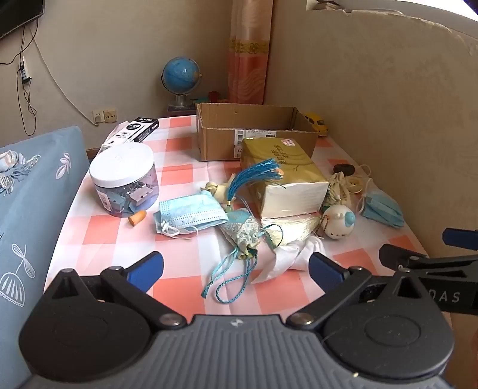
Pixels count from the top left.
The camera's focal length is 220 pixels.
To carry the white tissue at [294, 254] over to the face mask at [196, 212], should the arm head toward the right side of the frame? Format: JSON
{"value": "no"}
Which way do you tap the face mask, left or right in this view, to close the gap between it and the white tissue? Format: JSON
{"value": "right"}
